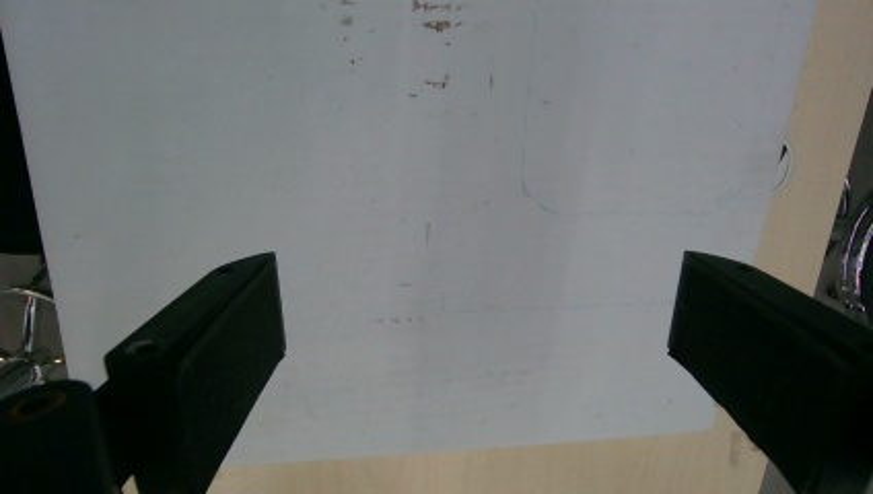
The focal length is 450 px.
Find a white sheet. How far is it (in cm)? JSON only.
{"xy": [433, 206], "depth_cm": 30.3}
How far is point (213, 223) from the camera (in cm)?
28.4
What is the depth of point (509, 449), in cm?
39.6
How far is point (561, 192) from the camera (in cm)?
31.5
